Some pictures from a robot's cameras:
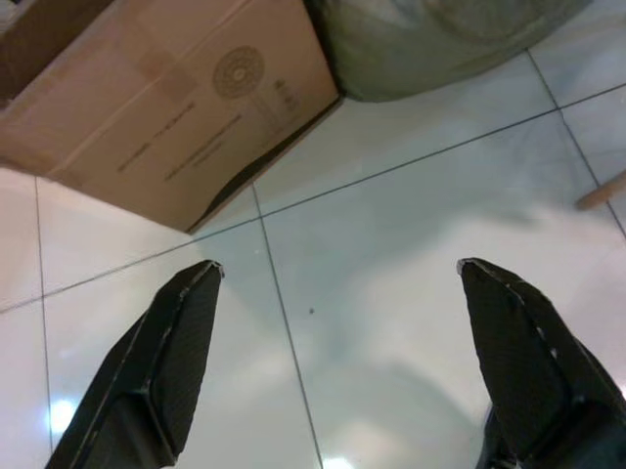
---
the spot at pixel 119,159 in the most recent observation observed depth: 18 inches
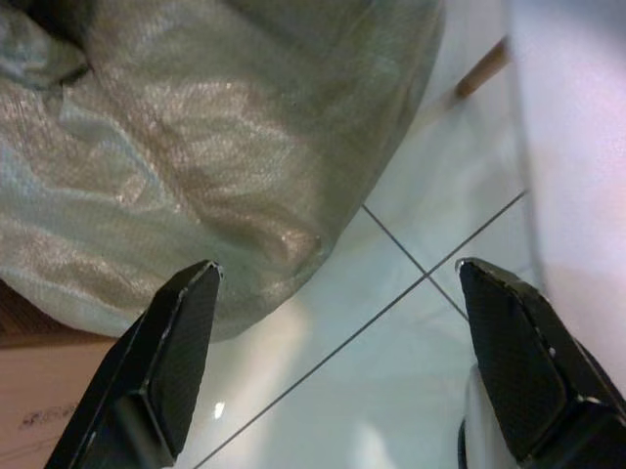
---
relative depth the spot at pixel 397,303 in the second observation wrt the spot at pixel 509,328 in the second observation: 21 inches
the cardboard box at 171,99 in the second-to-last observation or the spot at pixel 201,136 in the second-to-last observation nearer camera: the cardboard box at 171,99 in the second-to-last observation
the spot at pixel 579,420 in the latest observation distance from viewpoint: 3 inches
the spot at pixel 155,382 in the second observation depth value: 3 inches
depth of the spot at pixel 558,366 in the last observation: 3 inches
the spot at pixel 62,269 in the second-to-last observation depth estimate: 32 inches
